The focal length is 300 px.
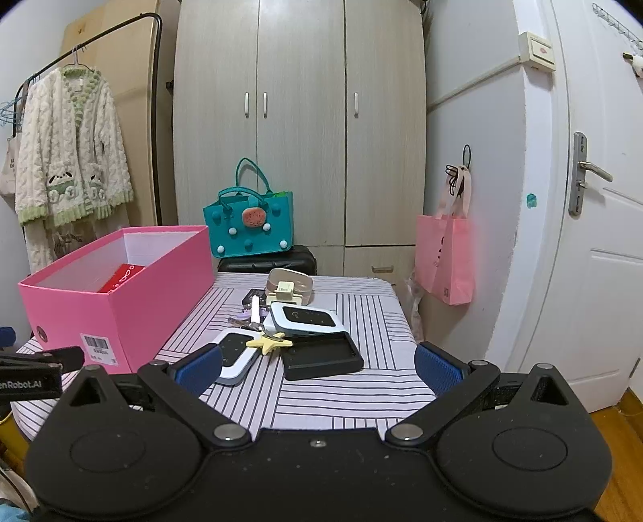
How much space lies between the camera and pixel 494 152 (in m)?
0.663

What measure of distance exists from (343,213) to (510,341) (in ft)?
2.606

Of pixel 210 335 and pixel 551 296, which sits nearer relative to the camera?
pixel 210 335

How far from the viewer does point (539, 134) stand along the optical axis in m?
0.498

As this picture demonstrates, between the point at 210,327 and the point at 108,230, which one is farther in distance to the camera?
the point at 108,230

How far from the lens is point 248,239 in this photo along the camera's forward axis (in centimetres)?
102.8

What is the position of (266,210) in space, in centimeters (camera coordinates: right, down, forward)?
(-17.3, -23.5, 99.6)

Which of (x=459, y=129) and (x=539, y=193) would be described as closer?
(x=539, y=193)

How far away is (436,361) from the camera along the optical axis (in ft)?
0.346

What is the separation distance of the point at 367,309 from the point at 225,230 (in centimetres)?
71.0

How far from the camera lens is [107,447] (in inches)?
1.64

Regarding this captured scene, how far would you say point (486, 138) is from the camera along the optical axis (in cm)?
69.5

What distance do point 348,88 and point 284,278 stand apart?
0.934 meters

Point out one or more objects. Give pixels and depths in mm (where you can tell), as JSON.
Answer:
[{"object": "door", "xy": [594, 240]}, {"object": "pink bag", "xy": [446, 257], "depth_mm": 857}, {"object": "teal bag", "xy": [249, 224], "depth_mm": 980}, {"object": "wardrobe", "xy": [302, 120], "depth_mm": 1041}]

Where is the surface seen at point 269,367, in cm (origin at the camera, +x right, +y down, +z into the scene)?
(-5.5, 10.0, 32.7)

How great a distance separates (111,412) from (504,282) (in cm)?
79.7

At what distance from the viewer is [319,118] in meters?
1.043

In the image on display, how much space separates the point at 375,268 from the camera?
51.39 inches
